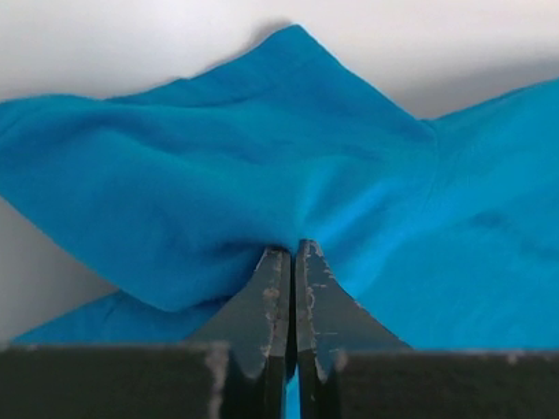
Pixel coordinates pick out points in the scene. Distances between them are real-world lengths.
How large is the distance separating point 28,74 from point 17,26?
0.74 inches

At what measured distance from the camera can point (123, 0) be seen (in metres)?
0.224

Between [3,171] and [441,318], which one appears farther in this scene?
[441,318]

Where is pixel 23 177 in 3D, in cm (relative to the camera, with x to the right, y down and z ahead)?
(-8.6, -1.1, 18.3)

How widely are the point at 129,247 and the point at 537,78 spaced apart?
0.279 m

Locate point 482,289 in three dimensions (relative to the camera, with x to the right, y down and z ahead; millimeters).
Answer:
(120, 47, 312)

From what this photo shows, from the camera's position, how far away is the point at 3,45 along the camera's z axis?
0.205m

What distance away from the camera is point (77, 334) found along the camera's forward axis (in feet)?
0.691

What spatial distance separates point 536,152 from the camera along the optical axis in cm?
30.7

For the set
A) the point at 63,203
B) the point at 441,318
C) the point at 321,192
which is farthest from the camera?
the point at 441,318

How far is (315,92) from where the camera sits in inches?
9.55

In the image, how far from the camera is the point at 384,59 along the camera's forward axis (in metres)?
0.281

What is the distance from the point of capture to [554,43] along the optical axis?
33.4 centimetres

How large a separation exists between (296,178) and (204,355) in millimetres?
169

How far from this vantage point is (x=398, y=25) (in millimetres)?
282

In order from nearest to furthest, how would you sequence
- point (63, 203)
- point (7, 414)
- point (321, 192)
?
point (7, 414), point (63, 203), point (321, 192)

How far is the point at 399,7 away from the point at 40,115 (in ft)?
0.627

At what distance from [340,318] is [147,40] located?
0.179 metres

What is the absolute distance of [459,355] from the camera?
0.034 meters

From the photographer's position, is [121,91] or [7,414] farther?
[121,91]

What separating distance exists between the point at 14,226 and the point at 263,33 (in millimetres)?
137

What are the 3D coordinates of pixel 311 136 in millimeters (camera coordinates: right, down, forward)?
(14, -32, 230)
